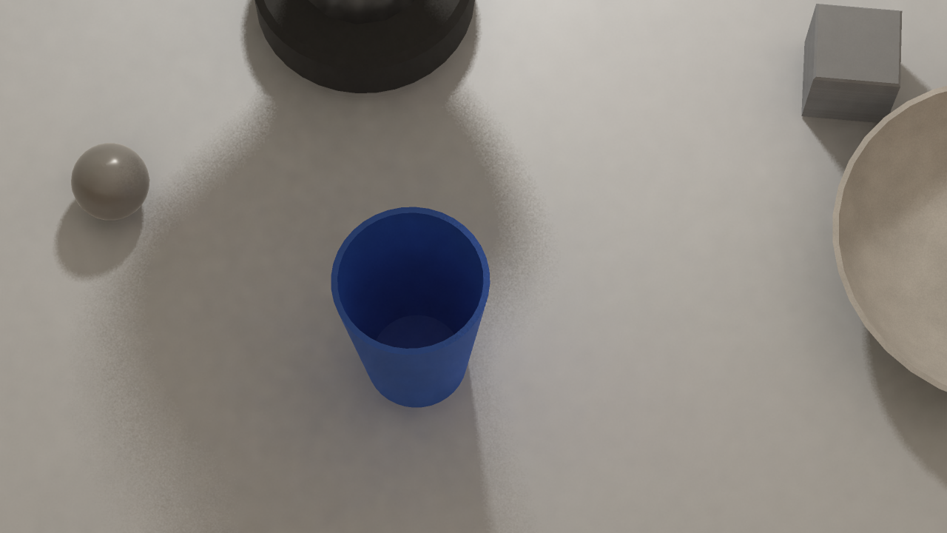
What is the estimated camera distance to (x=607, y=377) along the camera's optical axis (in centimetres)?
105.8

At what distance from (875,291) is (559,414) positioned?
0.171 meters

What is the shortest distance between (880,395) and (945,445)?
0.040m

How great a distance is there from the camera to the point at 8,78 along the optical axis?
1.122 m

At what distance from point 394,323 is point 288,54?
15.7 centimetres

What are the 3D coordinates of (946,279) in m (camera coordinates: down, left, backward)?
(0.007, -0.242, -1.073)

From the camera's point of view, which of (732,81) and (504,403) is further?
(732,81)

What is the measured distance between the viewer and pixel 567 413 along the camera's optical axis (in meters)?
1.050

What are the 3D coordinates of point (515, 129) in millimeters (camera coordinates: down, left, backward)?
(-73, -22, -1110)

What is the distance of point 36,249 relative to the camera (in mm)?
1084

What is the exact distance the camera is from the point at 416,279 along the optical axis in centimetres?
103.2

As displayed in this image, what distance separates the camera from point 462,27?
3.652 ft

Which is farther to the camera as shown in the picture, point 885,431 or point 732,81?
point 732,81

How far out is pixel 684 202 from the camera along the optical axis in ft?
3.589

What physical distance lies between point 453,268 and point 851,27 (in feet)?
0.825

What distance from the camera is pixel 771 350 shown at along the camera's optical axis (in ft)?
3.487

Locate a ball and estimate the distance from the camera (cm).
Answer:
(110, 181), 105.7 cm
